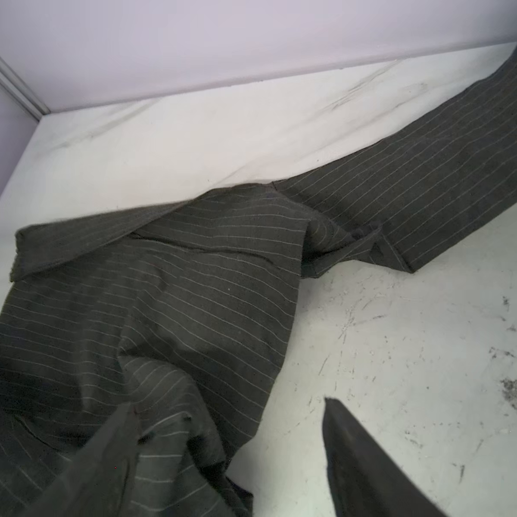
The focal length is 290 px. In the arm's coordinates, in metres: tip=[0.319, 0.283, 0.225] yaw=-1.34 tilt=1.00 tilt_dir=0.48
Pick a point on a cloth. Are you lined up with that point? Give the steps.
Cloth: pixel (153, 291)
Spot straight below the gripper: (304, 416)
Offset right in the picture ≈ -0.169 m
Offset up in the picture ≈ 0.132 m
Picture right, in the arm's axes = (cos(yaw), sin(yaw)) = (cos(-1.34), sin(-1.34)) = (0.229, -0.973)
Picture up, in the arm's axes = (-sin(yaw), cos(yaw)) = (0.973, 0.229)
Move = offset right × picture right + offset up × picture up = -0.169 × (0.229, -0.973) + 0.132 × (0.973, 0.229) = (0.090, 0.195) m
Goal = tip + move = (0.319, 0.283) + (0.090, 0.195) = (0.409, 0.478) m
Length of the move = √(0.090² + 0.195²) = 0.215 m
Lined up (within 0.02 m)? 0.215 ≥ 0.02, so no
